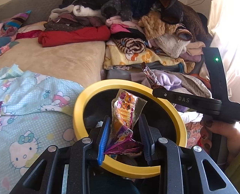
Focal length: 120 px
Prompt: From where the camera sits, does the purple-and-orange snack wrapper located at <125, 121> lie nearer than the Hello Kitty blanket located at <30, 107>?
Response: Yes

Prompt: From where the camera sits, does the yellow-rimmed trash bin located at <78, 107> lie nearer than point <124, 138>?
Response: No

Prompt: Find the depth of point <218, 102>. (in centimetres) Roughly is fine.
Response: 11 centimetres

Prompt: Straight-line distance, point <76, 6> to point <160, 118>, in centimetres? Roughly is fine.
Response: 96 centimetres

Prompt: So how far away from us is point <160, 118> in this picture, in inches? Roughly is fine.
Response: 13 inches

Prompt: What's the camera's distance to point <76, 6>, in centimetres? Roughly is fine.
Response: 65 centimetres

